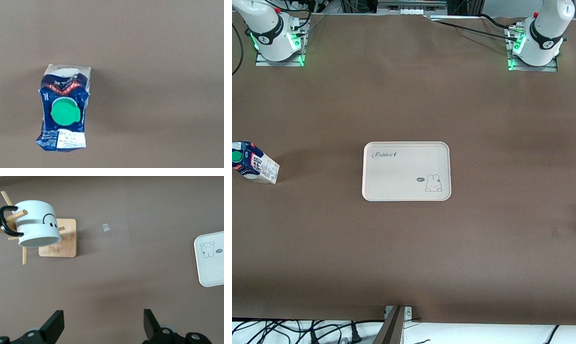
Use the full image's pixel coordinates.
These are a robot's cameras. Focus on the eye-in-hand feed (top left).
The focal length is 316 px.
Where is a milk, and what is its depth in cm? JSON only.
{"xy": [64, 115], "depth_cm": 37.4}
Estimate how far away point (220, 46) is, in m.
0.557
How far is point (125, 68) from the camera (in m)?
0.561
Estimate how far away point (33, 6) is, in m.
0.535
